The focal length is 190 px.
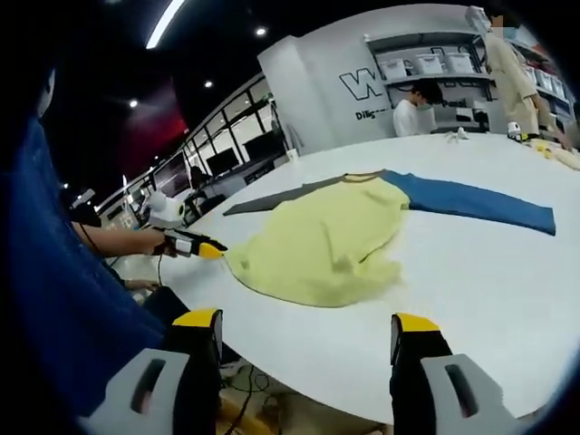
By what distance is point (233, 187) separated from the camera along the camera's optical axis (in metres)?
2.60

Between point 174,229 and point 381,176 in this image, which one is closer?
point 174,229

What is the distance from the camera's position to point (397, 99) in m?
1.91

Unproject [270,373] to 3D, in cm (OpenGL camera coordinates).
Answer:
(-2.9, -14.6, -14.8)

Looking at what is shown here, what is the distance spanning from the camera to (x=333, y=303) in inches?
7.95

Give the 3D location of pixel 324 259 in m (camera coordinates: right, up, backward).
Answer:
(0.036, -0.047, -0.272)

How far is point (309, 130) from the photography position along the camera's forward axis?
2.60 meters

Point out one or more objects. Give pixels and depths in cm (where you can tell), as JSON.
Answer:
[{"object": "garment", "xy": [322, 240], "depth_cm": 31.6}, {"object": "table", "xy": [489, 290]}]

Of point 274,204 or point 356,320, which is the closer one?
point 356,320

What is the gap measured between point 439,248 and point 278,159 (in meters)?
2.83

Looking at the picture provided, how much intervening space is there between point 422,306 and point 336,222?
217 mm

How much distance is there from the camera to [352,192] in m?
0.44

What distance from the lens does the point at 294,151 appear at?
1.25 meters

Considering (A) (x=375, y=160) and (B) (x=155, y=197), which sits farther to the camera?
(A) (x=375, y=160)

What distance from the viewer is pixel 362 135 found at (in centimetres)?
250.6

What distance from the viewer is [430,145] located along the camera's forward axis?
2.021 ft

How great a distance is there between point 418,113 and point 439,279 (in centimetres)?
150.2

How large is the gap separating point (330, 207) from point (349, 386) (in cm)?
34.6
